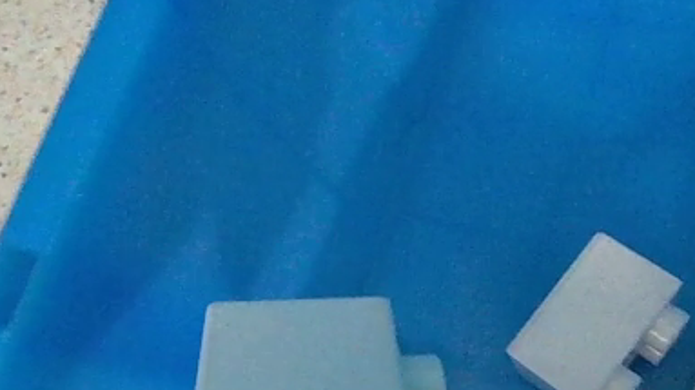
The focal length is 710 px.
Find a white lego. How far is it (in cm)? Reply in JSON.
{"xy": [608, 314], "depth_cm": 14.1}
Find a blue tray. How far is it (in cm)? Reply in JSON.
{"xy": [411, 48], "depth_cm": 18.3}
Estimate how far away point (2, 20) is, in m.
0.291
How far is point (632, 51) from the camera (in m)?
0.189
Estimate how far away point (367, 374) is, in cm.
7.2
